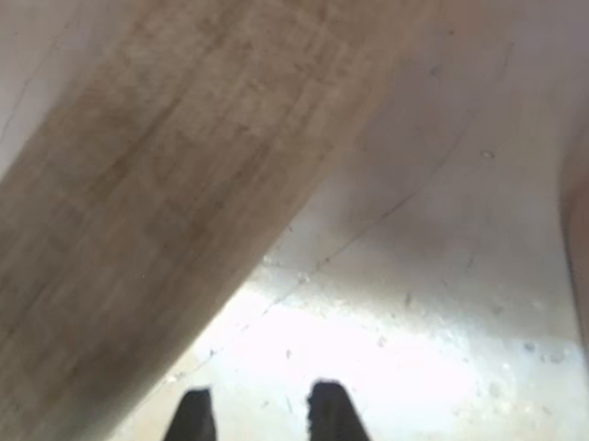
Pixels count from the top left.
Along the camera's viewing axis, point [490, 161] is 13.9 centimeters out.
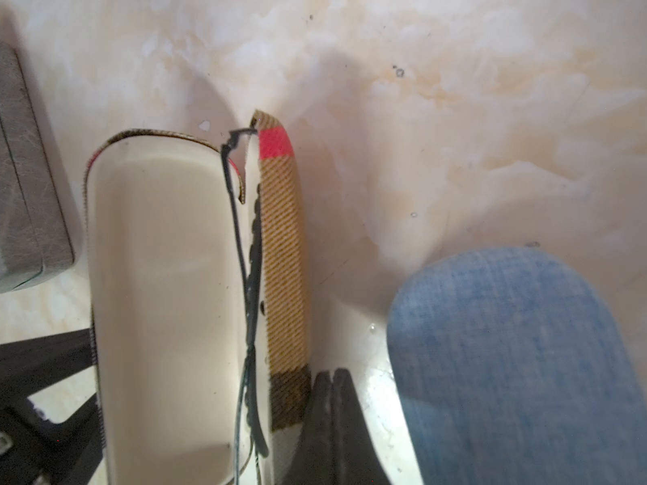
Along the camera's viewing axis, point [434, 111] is 10.5 centimeters out.
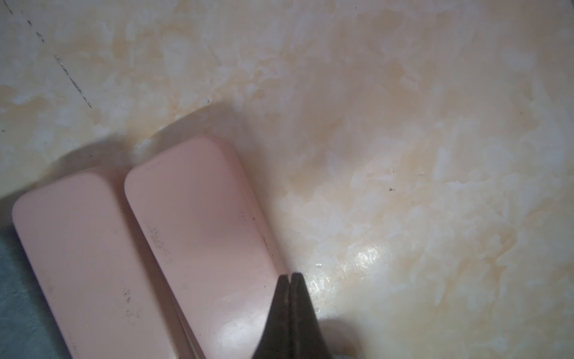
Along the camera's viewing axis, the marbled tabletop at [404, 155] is 15.8 centimeters out.
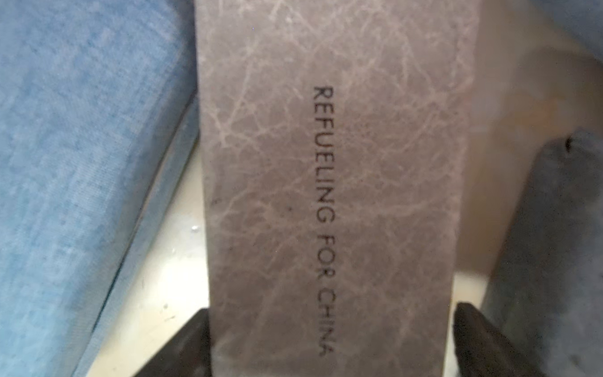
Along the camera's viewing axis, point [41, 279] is 9.3 centimeters out.
